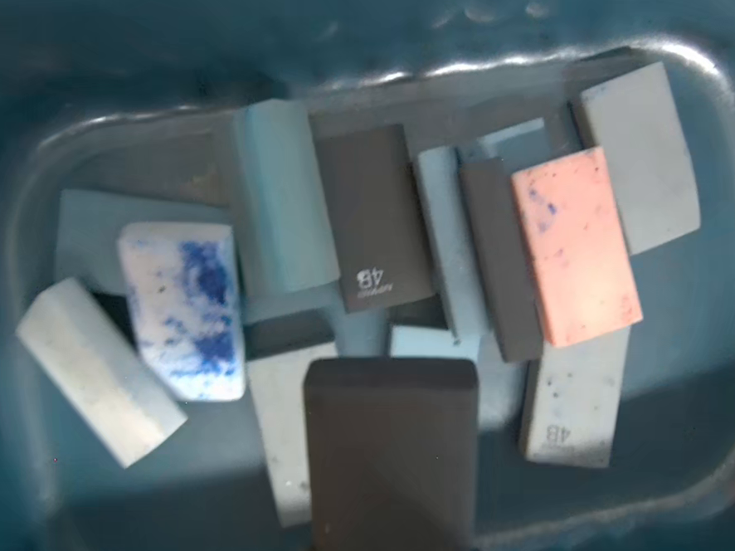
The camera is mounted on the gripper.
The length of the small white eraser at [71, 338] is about 1.7 inches.
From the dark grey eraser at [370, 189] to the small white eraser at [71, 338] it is 3.2 inches.
